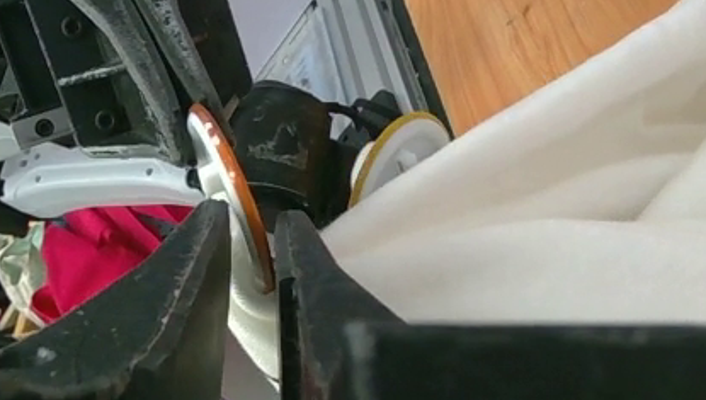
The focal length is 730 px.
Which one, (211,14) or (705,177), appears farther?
(705,177)

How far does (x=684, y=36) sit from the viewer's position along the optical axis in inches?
10.30

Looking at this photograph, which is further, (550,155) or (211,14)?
(550,155)

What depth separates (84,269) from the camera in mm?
761

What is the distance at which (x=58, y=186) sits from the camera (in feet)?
1.676

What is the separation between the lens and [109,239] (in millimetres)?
767

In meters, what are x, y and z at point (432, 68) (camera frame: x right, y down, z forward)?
(0.059, -0.099, 0.549)

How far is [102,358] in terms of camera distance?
7.3cm

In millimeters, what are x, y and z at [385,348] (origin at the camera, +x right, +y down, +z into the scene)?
(1, 7, 35)

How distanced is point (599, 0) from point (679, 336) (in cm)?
43.2

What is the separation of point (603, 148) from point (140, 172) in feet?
1.045

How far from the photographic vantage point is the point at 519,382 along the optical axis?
3.4 cm

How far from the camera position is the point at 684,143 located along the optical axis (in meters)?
0.280

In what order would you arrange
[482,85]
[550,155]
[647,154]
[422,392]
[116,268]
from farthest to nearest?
[116,268] > [482,85] > [647,154] > [550,155] > [422,392]

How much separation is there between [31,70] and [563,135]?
179mm

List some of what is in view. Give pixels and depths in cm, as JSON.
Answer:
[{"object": "thin orange-rimmed disc", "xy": [227, 171], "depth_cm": 15.8}]

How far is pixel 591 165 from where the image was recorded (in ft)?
0.874
